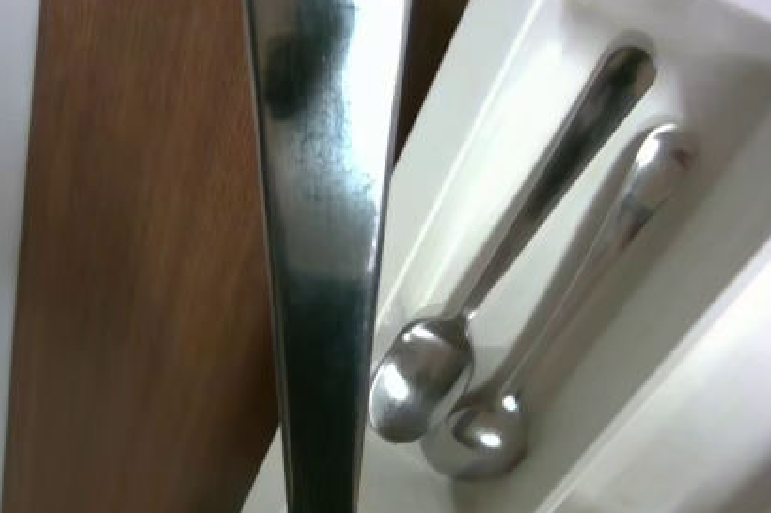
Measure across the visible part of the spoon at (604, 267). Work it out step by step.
True size ≈ 18.3 cm
Edge pixels: (452, 476), (695, 144)
Size in pixels = √((695 − 452)² + (476 − 144)²) = 411 px
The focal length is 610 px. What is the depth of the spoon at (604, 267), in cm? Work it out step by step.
Depth = focal length × true size ÷ size in pixels = 610 × 18.3 ÷ 411 = 27.2 cm
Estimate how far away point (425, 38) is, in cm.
24.4
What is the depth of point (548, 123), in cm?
23.7
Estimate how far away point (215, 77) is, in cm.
28.6
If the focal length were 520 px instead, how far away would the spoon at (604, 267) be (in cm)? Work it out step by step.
Depth = focal length × true size ÷ size in pixels = 520 × 18.3 ÷ 411 = 23.2 cm
